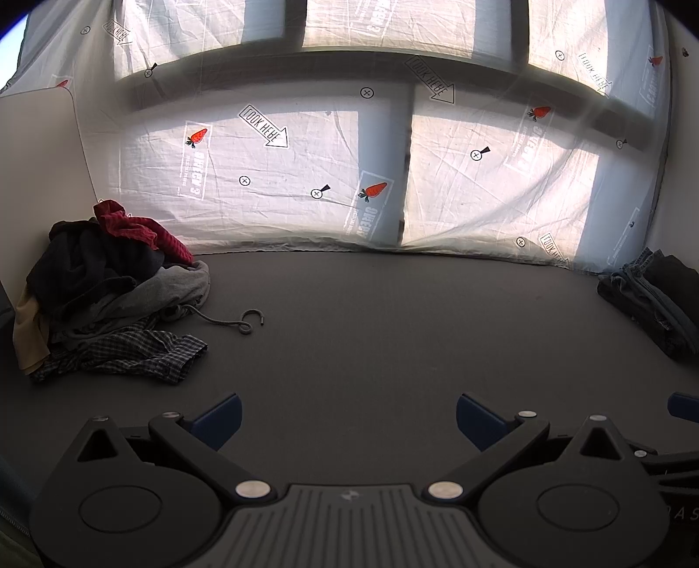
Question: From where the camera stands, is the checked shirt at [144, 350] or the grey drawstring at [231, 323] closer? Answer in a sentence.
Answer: The checked shirt at [144, 350] and the grey drawstring at [231, 323] differ in depth, and the closer of them is the checked shirt.

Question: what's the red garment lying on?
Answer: the pile of other clothes

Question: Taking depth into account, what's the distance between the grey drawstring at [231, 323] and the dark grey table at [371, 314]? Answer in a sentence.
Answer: The straight-line distance between the grey drawstring at [231, 323] and the dark grey table at [371, 314] is 0.27 m.

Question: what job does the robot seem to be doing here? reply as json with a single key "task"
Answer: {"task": "sorting or folding clothes"}

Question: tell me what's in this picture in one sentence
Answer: a gripper's view of a dark grey surface with a messy heap of clothes on the left, some dark folded clothing on the right, and a sunlit white printed sheet hanging behind.

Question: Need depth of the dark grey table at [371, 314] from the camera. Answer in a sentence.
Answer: The depth of the dark grey table at [371, 314] is 0.63 m.

